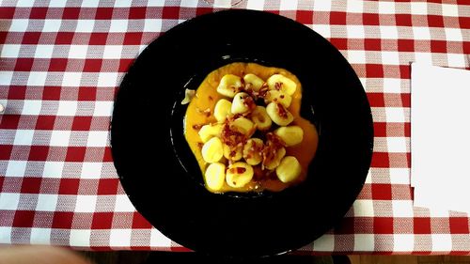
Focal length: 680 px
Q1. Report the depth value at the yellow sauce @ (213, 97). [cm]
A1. 76.4 cm from the camera.

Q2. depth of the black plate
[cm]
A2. Its depth is about 74.9 cm.

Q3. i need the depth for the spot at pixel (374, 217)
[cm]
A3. Its depth is about 76.2 cm.

